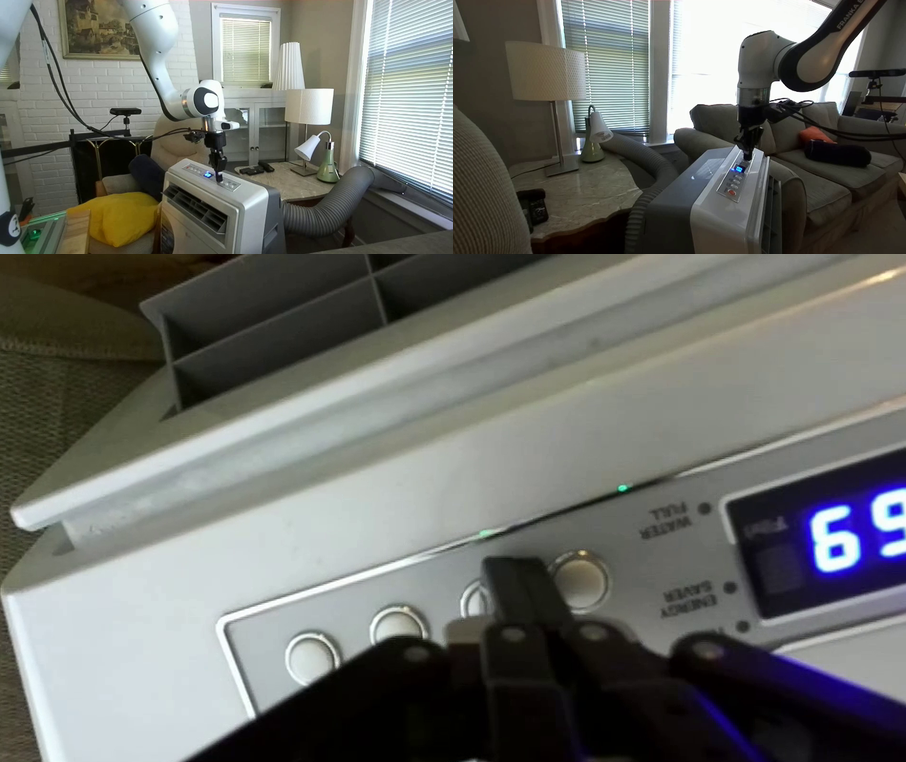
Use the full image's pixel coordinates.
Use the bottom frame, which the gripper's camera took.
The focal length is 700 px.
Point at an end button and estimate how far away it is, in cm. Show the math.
Pixel: (312, 659)
Edge pixels: (287, 669), (331, 643)
Apparent span = √((331 − 287)² + (669 − 643)²) = 51 px
Real span ≈ 1.5 cm
Depth = focal length × real span / apparent span = 700 × 1.5 / 51 = 20.6 cm
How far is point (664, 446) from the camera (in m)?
0.17
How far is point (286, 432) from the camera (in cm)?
19.5
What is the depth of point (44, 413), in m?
0.35
